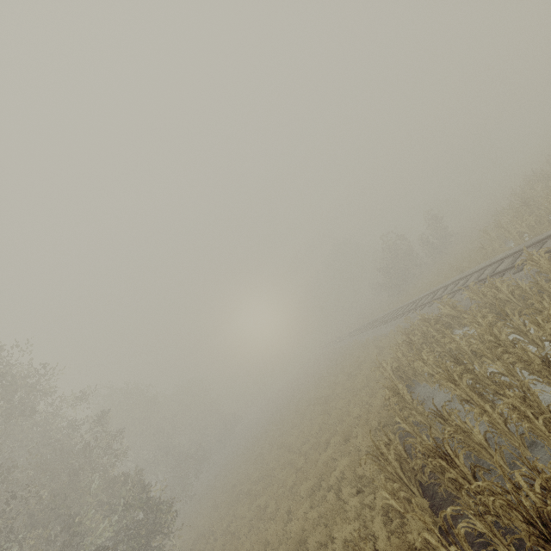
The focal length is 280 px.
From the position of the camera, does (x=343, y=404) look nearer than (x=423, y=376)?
No

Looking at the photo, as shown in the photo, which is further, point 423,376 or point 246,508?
point 246,508

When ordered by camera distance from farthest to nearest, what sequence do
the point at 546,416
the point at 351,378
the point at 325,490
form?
1. the point at 351,378
2. the point at 325,490
3. the point at 546,416

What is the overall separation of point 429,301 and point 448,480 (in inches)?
590

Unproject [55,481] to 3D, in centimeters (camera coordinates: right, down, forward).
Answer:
(-1302, 1221, 1631)

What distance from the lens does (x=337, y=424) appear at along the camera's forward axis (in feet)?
52.2

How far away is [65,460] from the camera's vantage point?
17266 mm

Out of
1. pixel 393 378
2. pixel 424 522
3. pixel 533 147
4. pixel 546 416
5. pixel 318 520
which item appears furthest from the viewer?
pixel 533 147

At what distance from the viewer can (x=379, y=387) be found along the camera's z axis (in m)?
14.9

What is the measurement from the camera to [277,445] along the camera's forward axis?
2195 cm

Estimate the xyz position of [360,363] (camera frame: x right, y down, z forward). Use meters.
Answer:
(7.03, 7.31, 22.83)

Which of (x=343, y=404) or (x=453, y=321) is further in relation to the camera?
(x=343, y=404)

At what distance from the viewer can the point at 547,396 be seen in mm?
6793

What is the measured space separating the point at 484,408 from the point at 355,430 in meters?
8.13

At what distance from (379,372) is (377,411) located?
176cm

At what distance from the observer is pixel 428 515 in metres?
6.21

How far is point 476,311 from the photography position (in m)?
10.6

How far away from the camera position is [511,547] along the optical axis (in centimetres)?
454

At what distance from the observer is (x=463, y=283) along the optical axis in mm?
16719

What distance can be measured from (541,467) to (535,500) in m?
0.46

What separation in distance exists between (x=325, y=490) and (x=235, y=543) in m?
6.19

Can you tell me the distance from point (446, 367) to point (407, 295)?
83.0ft
